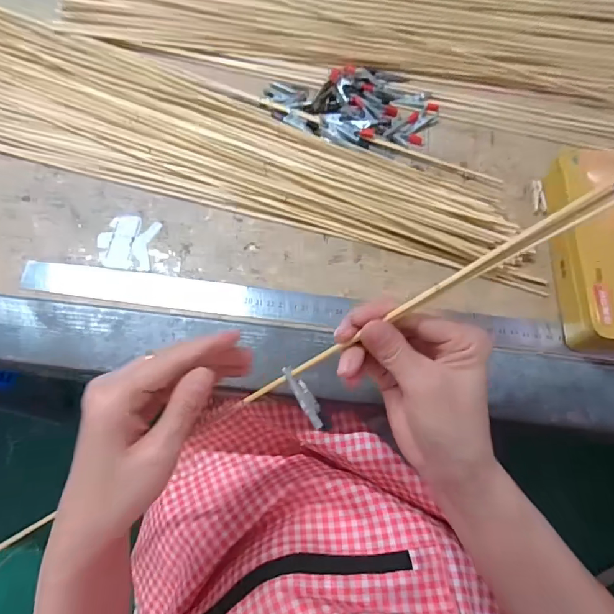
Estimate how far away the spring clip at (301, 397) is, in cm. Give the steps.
Endpoints: (285, 367), (322, 429)
True size: about 4.5 cm
Size in the image = sqrt((322 - 285)^2 + (429 - 367)^2) = 72 px
Focal length: about 420 px
Distance = focal length * true size / size in the image = 420 * 4.5 / 72 = 26.2 cm
